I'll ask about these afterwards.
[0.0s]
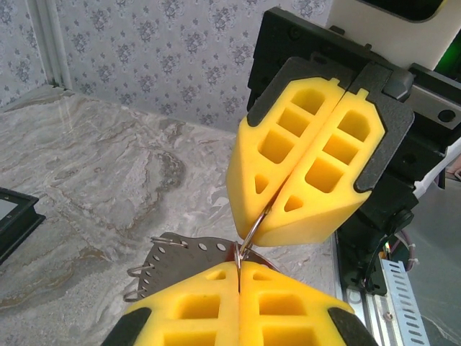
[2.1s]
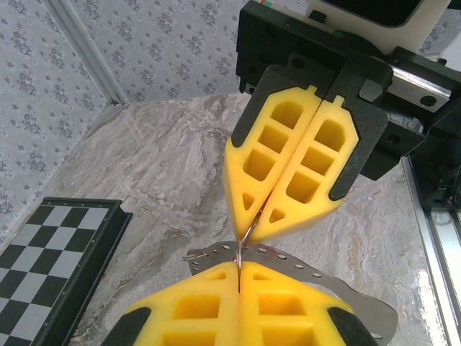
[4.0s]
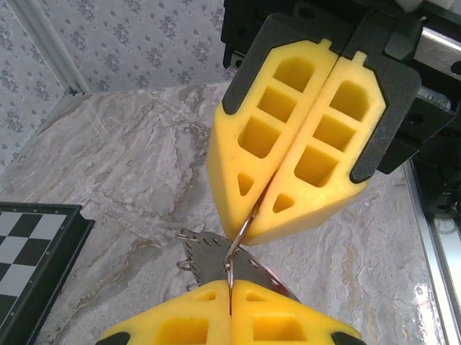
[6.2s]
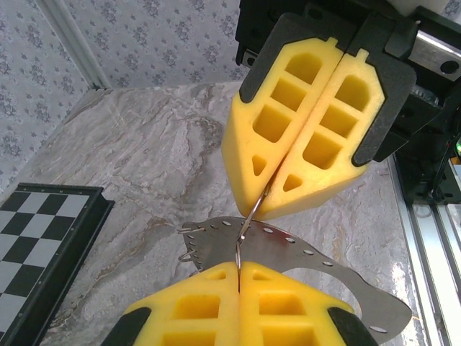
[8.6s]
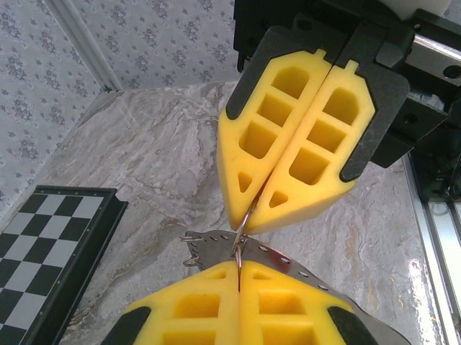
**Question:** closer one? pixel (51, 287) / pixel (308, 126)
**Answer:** pixel (308, 126)

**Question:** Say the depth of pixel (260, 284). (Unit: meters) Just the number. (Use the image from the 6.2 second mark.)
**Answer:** 0.074

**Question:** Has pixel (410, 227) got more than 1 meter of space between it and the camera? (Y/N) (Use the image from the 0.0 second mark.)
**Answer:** N

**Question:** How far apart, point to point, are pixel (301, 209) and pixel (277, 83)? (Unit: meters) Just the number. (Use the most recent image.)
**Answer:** 0.046

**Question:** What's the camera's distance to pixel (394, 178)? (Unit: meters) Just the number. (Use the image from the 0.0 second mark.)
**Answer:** 0.141

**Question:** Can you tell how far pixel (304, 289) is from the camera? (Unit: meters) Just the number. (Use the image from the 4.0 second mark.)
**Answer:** 0.363

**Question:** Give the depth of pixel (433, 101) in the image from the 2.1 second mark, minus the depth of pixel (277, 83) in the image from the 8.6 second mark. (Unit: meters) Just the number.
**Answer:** 0.020

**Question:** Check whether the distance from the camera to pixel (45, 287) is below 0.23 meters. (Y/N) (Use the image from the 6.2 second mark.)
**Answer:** N

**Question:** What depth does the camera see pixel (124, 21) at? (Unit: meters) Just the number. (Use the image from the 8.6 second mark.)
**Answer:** 0.706

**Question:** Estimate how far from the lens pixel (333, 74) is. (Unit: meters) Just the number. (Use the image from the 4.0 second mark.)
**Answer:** 0.101

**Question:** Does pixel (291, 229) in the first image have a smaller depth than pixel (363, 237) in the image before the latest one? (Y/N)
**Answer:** Y

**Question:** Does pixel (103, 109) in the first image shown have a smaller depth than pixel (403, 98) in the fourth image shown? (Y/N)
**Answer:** N

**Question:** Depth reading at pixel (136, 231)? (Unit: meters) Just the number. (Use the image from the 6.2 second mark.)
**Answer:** 0.442

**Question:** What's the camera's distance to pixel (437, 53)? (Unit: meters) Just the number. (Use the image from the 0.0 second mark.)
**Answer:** 0.114

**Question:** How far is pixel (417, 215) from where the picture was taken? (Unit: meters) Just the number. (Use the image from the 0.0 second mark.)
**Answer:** 0.580

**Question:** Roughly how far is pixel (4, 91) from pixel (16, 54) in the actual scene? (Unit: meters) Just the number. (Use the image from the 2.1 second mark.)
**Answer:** 0.090

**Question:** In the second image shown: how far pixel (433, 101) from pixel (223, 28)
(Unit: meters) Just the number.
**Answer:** 0.639

